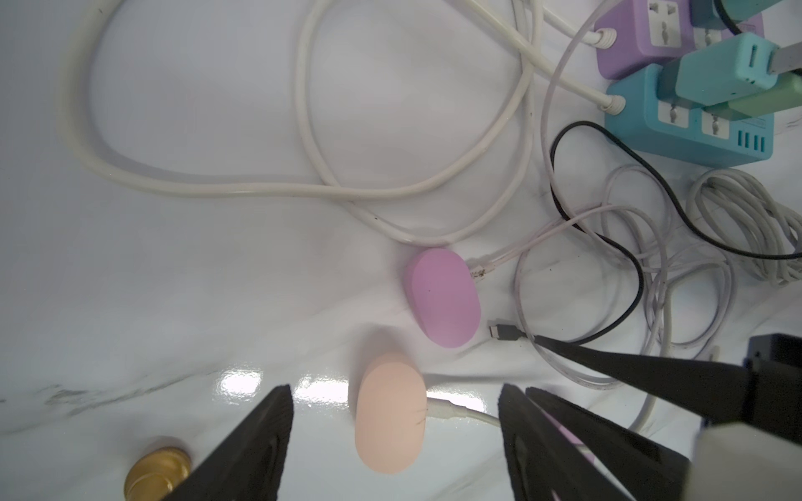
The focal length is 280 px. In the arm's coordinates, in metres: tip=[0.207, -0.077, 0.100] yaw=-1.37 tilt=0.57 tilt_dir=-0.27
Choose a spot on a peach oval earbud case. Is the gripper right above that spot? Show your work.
Peach oval earbud case: at (388, 416)
Going straight down, the gripper lands at: (359, 332)
Gap right in the picture ≈ 0.012 m
Gap up in the picture ≈ -0.039 m
Picture right, in the arm's axes = (cos(yaw), sin(yaw)) = (cos(-1.37), sin(-1.37)) = (0.199, -0.980)
Picture up, in the arm's axes = (-sin(yaw), cos(yaw)) = (0.980, 0.199)
Move = gap right × picture right + gap up × picture up = 0.012 × (0.199, -0.980) + (-0.039) × (0.980, 0.199) = (-0.036, -0.020) m
New position = tip + move = (0.207, -0.077) + (-0.036, -0.020) = (0.171, -0.097) m
Length of the move = √((-0.036)² + (-0.020)²) = 0.041 m
Lined up (within 0.02 m)? 0.041 ≥ 0.02, so no
